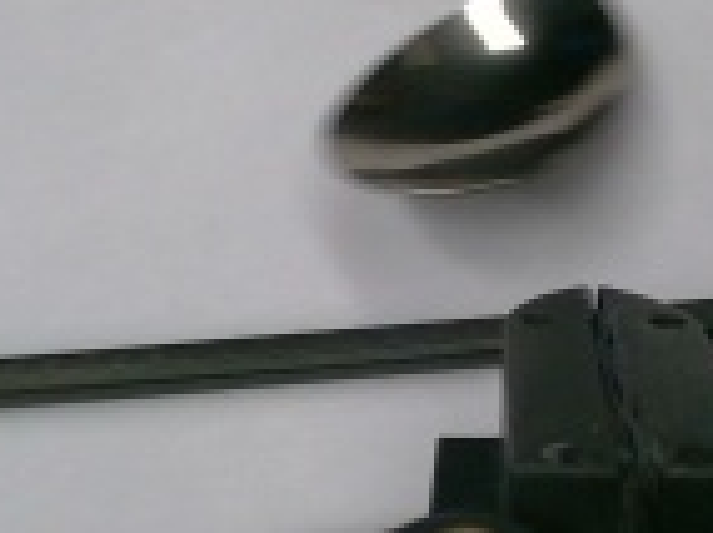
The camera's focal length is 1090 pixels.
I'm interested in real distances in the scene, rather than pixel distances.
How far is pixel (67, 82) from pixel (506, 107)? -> 0.076 metres
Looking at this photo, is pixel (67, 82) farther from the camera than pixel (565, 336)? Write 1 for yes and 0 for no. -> 1
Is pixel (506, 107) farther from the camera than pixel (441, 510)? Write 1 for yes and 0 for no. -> 1
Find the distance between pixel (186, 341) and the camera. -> 0.148 metres
